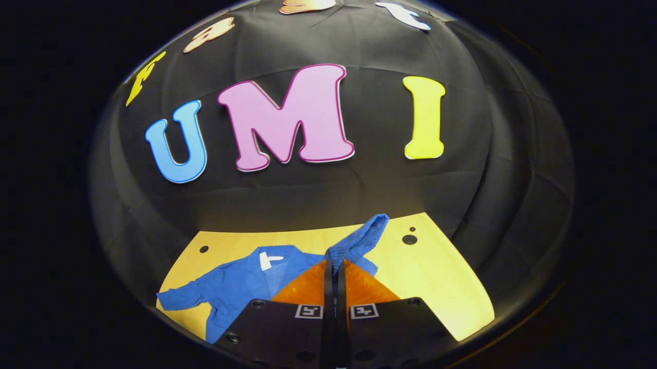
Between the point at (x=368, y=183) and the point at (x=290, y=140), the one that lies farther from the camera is the point at (x=368, y=183).
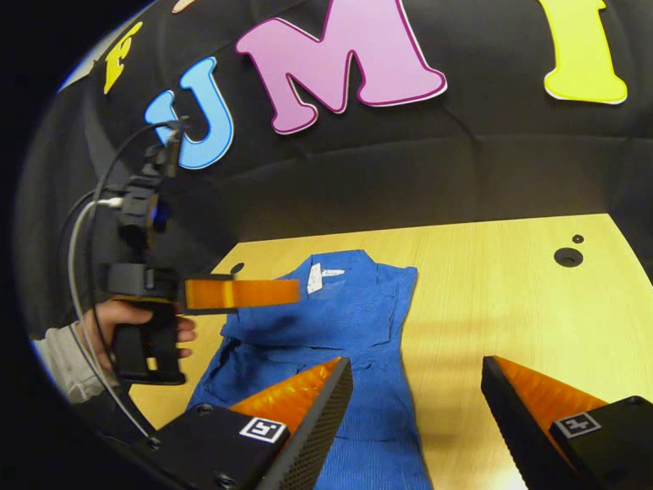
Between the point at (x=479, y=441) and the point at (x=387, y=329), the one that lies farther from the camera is the point at (x=387, y=329).
